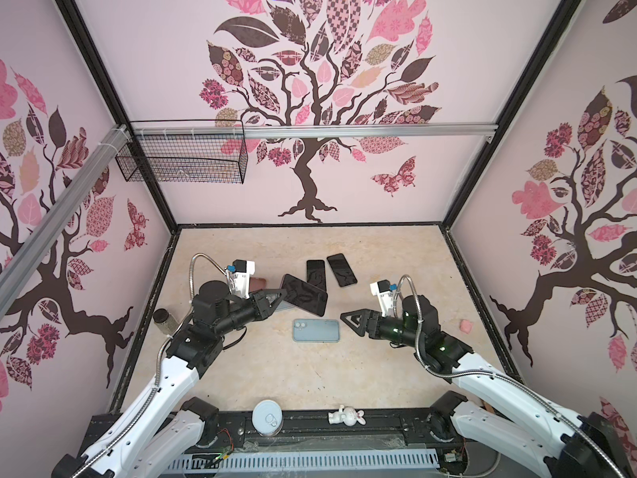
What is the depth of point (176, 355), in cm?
52.0
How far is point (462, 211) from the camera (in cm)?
119.1
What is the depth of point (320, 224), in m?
1.26
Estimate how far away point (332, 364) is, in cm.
86.8
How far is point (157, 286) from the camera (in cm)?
110.5
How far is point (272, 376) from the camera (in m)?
0.84
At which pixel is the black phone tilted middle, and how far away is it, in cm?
(340, 267), 108.3 cm
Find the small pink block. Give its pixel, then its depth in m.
(465, 325), 0.927 m
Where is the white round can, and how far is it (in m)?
(267, 419), 0.721 m
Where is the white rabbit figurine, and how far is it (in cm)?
(347, 416), 74.6 cm
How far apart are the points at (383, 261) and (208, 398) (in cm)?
75.6
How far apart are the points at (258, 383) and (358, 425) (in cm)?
29.1
